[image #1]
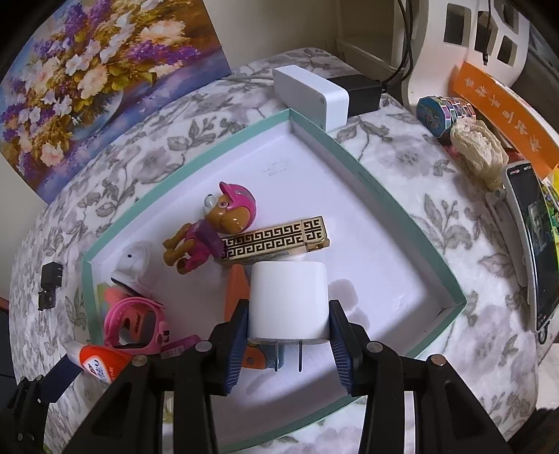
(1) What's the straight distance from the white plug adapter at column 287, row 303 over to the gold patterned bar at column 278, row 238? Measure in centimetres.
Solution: 6.2 centimeters
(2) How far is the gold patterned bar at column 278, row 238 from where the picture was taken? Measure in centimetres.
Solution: 15.7 centimeters
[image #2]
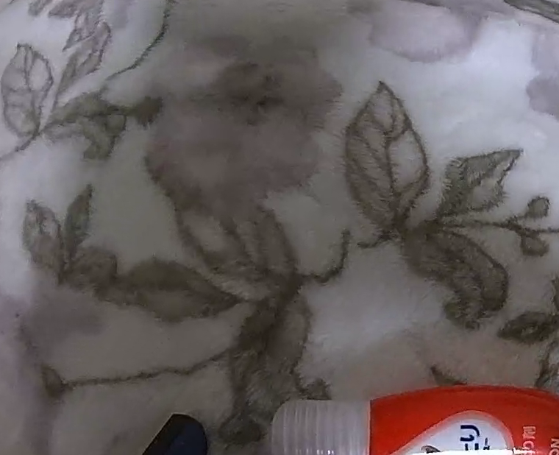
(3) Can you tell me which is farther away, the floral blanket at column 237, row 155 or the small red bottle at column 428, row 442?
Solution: the floral blanket
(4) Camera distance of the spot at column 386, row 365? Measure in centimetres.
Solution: 11.2 centimeters
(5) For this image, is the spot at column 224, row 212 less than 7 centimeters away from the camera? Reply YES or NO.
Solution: NO
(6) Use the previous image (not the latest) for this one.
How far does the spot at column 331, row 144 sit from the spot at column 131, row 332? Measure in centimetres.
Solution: 23.6 centimeters
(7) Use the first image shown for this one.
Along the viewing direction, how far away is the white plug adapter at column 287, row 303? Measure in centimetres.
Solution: 10.1 centimeters
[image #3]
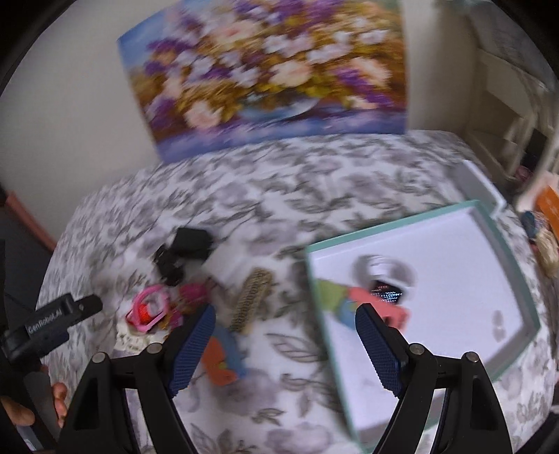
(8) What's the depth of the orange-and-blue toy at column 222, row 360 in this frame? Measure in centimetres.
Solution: 19.1 centimeters
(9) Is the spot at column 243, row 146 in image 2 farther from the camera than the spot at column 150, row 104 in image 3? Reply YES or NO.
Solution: NO
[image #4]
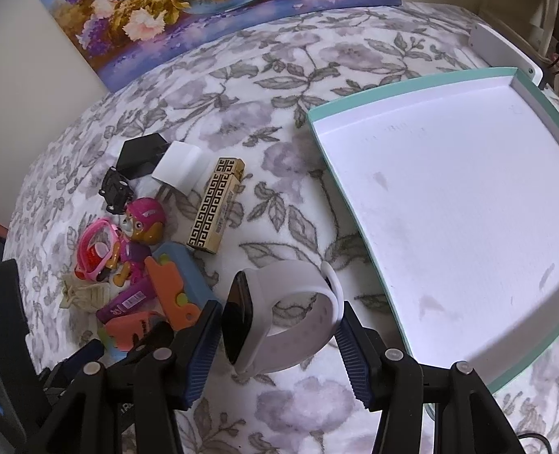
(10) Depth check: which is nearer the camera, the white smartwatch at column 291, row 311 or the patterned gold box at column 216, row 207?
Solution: the white smartwatch
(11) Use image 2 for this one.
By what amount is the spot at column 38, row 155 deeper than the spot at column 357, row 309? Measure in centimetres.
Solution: 2.7 centimeters
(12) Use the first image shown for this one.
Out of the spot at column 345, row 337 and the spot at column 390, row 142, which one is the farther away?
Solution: the spot at column 390, row 142
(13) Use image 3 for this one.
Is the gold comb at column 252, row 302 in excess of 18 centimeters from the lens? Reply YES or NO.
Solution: YES
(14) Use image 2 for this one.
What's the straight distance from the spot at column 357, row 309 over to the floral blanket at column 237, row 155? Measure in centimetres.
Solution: 5.8 centimeters
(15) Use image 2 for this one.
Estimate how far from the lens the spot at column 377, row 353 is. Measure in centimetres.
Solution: 11.4 centimeters
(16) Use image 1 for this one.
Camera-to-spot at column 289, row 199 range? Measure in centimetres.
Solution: 18.8 centimeters
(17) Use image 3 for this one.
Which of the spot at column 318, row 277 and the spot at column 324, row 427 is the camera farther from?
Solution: the spot at column 318, row 277
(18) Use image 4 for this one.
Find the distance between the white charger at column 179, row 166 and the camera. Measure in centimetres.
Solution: 20.2 centimeters
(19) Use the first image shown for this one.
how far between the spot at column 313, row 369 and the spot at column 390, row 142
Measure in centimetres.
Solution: 22.2 centimeters
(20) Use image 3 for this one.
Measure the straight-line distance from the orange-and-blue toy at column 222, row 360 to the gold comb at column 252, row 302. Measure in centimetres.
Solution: 7.7 centimeters
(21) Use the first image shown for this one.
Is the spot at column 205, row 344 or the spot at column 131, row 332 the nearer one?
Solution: the spot at column 205, row 344
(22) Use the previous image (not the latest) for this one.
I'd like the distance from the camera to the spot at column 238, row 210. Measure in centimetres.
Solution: 32.5 centimeters
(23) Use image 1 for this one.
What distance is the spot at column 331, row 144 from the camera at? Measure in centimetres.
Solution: 17.8 centimeters
